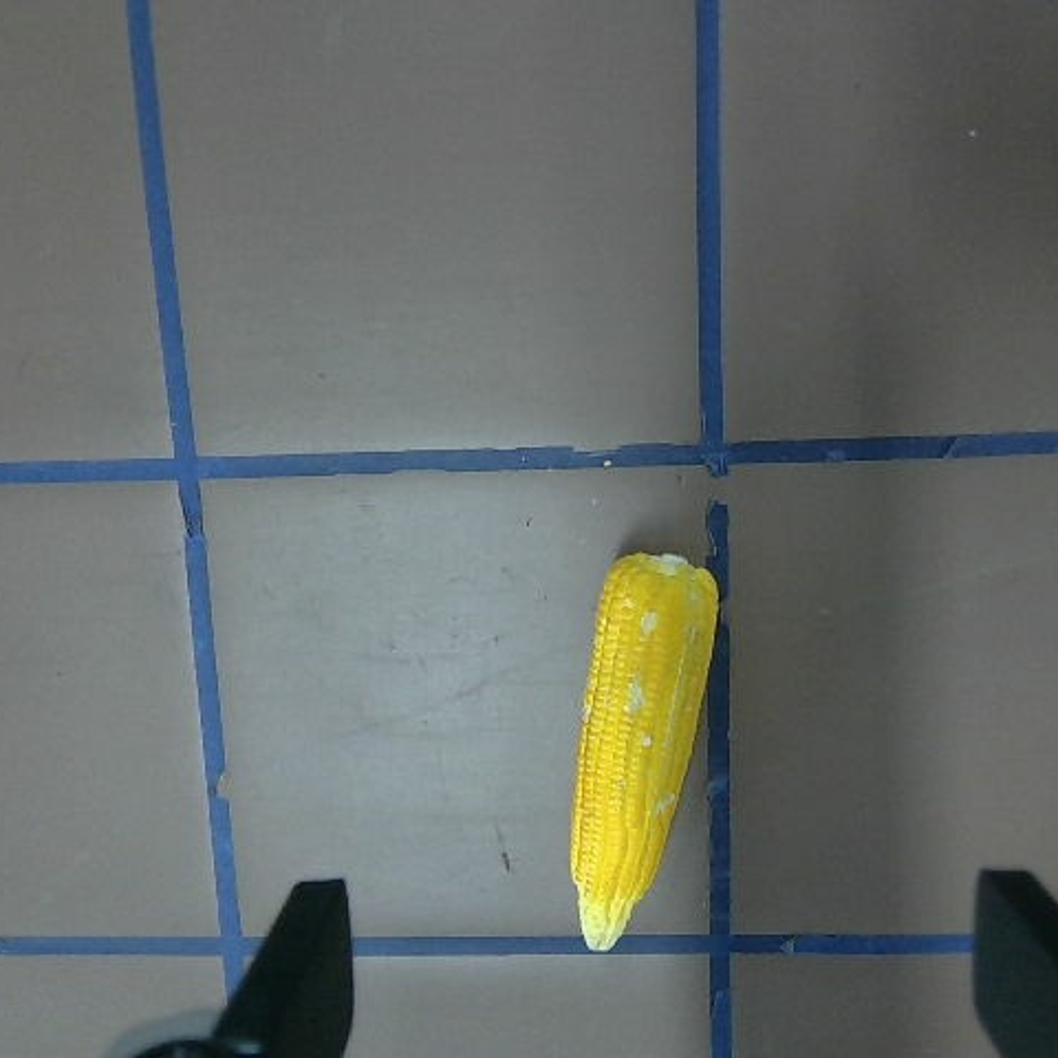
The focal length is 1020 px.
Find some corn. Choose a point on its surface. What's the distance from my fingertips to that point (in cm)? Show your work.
Where the fingertips would meet: at (653, 898), depth ~ 16.0 cm
Corn: at (653, 638), depth ~ 42.7 cm
Ahead = object depth - fingertip depth = 42.7 - 16.0 = 26.7 cm
Right of the fingertips ~ 2.0 cm
Down from the fingertips ~ -1.2 cm
Straight-line distance = sqrt(ahead**2 + right**2 + down**2) = sqrt(26.7**2 + 2.0**2 + (-1.2)**2) = 26.8 cm
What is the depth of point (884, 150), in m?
0.430
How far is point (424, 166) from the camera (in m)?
0.441
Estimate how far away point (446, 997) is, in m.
0.514
